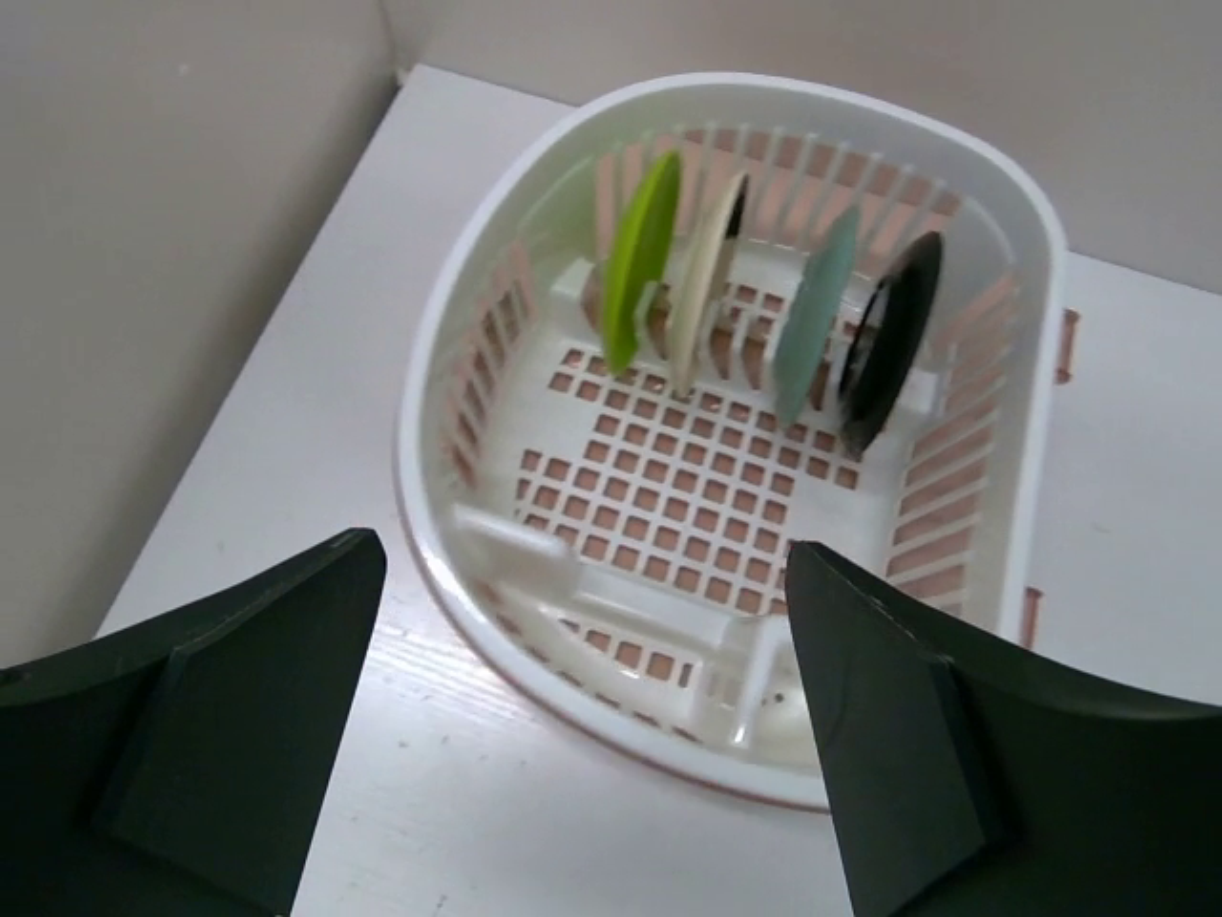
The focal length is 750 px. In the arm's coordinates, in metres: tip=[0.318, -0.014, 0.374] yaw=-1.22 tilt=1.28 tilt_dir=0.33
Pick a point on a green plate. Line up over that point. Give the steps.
Green plate: pixel (646, 228)
Going straight down, the gripper lands at: (561, 674)
Offset right in the image ≈ 0.042 m
Offset up in the image ≈ 0.263 m
Image right, in the arm's axes = (cos(yaw), sin(yaw)) = (cos(-1.22), sin(-1.22)) = (0.344, -0.939)
Image up, in the arm's axes = (-sin(yaw), cos(yaw)) = (0.939, 0.344)
Move = offset right × image right + offset up × image up = 0.042 × (0.344, -0.939) + 0.263 × (0.939, 0.344) = (0.261, 0.051) m
New position = tip + move = (0.318, -0.014) + (0.261, 0.051) = (0.579, 0.037) m
Distance to move = √(0.261² + 0.051²) = 0.266 m
Lined up before moving (within 0.02 m)? 0.266 ≥ 0.02, so no
